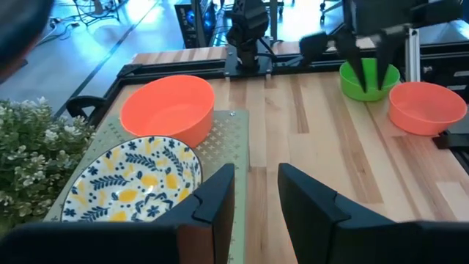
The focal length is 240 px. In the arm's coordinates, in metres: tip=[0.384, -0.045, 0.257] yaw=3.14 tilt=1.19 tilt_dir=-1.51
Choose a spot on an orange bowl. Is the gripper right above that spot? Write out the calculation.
Orange bowl: pixel (168, 108)
Where the gripper would land: below the image
Gap right in the image ≈ -0.128 m
Gap up in the image ≈ 0.221 m
Image right, in the arm's axes = (cos(yaw), sin(yaw)) = (cos(3.14), sin(3.14)) = (-1.000, 0.002)
Image up, in the arm's axes = (-sin(yaw), cos(yaw)) = (-0.002, -1.000)
Move = gap right * image right + gap up * image up = -0.128 * (-1.000, 0.002) + 0.221 * (-0.002, -1.000) = (0.128, -0.221) m
Target = tip + move = (0.384, -0.045) + (0.128, -0.221) = (0.512, -0.266) m
Distance to move = sqrt(0.128^2 + (-0.221)^2) = 0.255 m
Lined up (within 0.02 m)? 0.255 >= 0.02, so no
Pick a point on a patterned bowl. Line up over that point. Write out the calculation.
Patterned bowl: pixel (142, 177)
Where the gripper would land: below the image
Gap right in the image ≈ -0.127 m
Gap up in the image ≈ 0.089 m
Image right, in the arm's axes = (cos(yaw), sin(yaw)) = (cos(3.14), sin(3.14)) = (-1.000, 0.002)
Image up, in the arm's axes = (-sin(yaw), cos(yaw)) = (-0.002, -1.000)
Move = gap right * image right + gap up * image up = -0.127 * (-1.000, 0.002) + 0.089 * (-0.002, -1.000) = (0.127, -0.089) m
Target = tip + move = (0.384, -0.045) + (0.127, -0.089) = (0.511, -0.134) m
Distance to move = sqrt(0.127^2 + (-0.089)^2) = 0.155 m
Lined up before the move (within 0.02 m)? 0.155 >= 0.02, so no
